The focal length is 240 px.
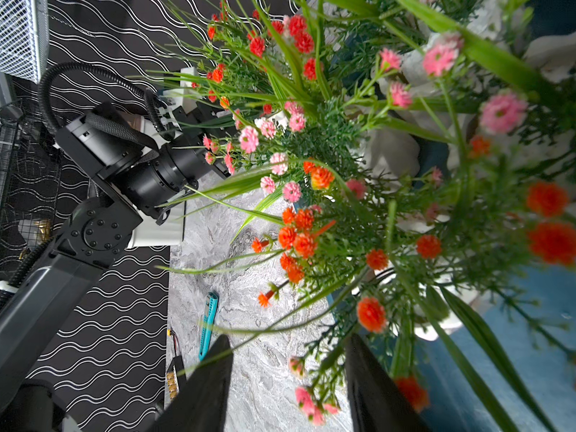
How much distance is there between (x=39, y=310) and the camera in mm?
278

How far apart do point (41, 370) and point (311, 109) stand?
2.766 ft

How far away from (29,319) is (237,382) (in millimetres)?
294

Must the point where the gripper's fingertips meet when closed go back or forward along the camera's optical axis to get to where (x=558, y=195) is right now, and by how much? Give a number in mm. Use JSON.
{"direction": "back", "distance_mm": 31}

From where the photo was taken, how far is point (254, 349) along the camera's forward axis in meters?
0.393

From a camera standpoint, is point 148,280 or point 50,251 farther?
point 148,280

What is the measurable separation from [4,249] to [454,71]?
0.889m

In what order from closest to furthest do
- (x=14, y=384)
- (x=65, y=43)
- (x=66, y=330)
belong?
1. (x=14, y=384)
2. (x=65, y=43)
3. (x=66, y=330)

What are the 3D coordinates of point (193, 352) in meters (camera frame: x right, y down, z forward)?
(-0.212, 0.287, 0.553)

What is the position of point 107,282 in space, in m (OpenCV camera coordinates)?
(-0.511, 0.174, 0.692)

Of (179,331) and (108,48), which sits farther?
(179,331)

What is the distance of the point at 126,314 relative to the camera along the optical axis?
70.5cm

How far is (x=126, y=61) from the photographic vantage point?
0.507m

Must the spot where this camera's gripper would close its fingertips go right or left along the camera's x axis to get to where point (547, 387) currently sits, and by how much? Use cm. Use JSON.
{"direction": "right", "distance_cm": 16.8}

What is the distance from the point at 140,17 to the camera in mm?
426

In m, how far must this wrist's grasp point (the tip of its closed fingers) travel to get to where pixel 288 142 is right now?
0.092

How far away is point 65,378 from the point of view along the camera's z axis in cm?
60.0

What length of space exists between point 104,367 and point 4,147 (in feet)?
1.877

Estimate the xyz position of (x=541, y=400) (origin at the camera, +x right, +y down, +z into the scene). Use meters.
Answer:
(0.167, 0.113, 0.160)

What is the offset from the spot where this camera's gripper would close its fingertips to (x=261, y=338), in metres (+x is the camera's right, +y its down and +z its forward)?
(-0.043, 0.130, 0.288)

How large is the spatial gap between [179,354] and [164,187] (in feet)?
1.503

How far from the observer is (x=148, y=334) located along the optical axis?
0.726 meters

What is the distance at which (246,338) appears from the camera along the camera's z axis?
0.412 metres

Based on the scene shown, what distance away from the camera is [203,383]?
7.1cm

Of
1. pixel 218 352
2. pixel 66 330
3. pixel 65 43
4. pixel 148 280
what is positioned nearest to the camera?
pixel 218 352

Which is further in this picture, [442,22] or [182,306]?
[182,306]

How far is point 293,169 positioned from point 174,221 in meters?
0.623
